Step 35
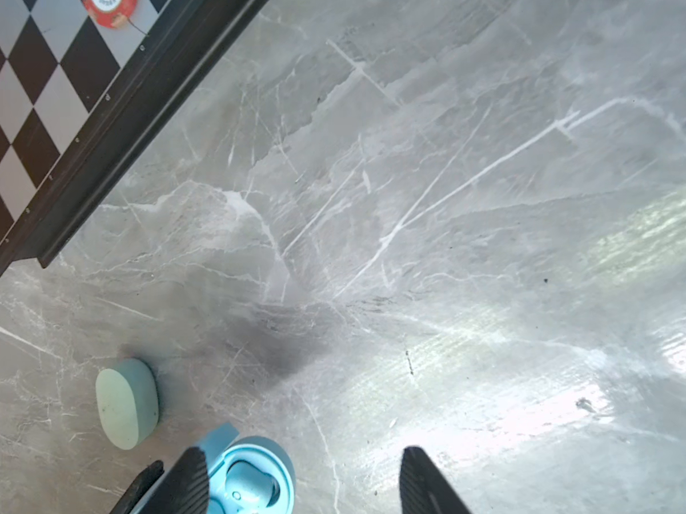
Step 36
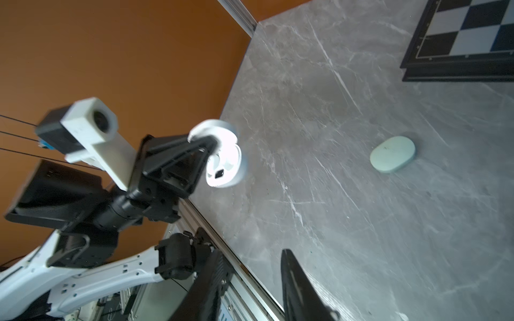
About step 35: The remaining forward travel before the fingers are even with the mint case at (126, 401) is 0.137 m.
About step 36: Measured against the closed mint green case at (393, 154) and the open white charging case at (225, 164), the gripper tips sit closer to the open white charging case.
